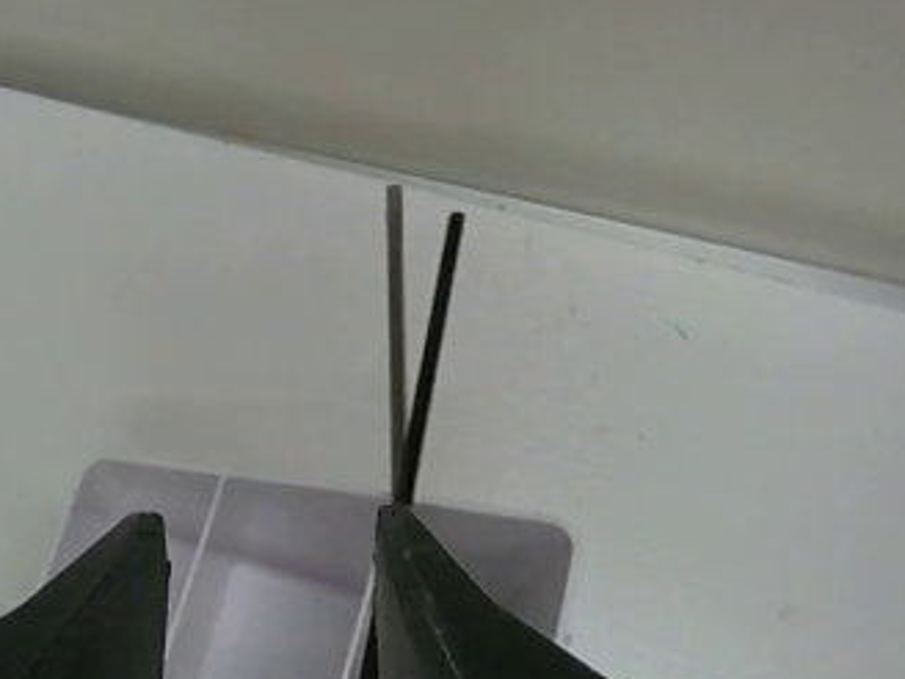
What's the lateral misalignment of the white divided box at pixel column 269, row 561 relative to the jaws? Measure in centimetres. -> 0.9 centimetres left
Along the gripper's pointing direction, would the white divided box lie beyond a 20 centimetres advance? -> nope
